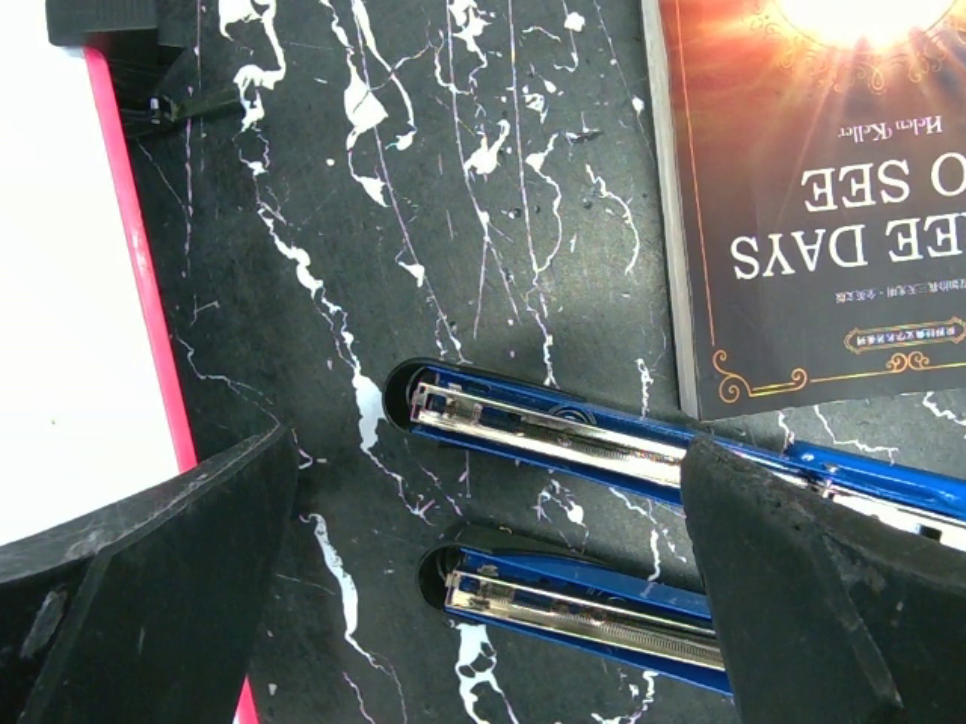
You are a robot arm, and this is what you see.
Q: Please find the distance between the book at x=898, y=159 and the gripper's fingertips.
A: 166 mm
